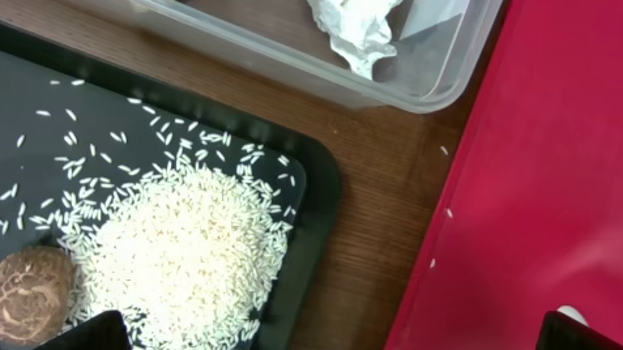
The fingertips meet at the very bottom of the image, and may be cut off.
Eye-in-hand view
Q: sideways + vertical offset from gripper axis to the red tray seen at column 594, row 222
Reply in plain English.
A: Move 19 cm right and 9 cm down.
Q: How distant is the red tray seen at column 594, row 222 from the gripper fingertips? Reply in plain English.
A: Something like 28 cm.
